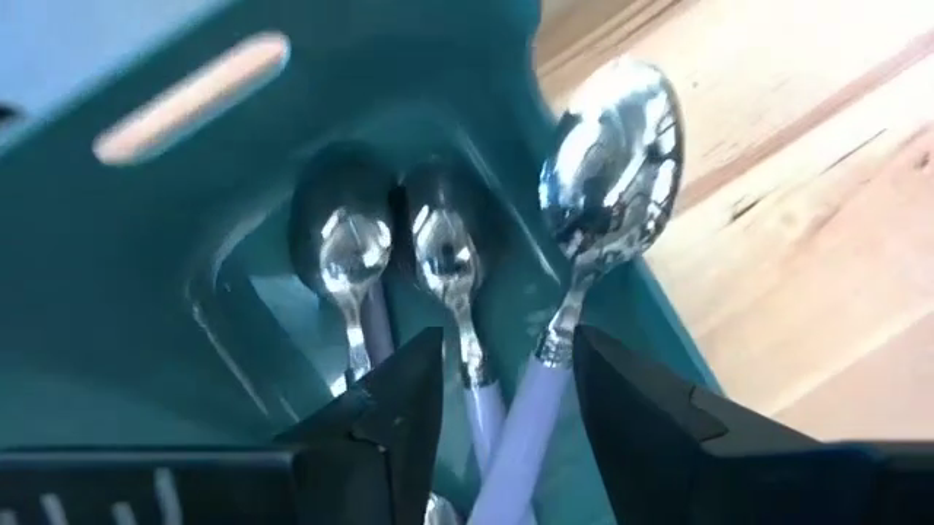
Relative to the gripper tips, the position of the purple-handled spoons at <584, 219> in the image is higher.
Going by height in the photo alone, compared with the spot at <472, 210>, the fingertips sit lower.
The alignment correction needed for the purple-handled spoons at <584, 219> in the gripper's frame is 1.7 centimetres right and 2.7 centimetres up.
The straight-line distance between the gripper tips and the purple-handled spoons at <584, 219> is 3.5 centimetres.
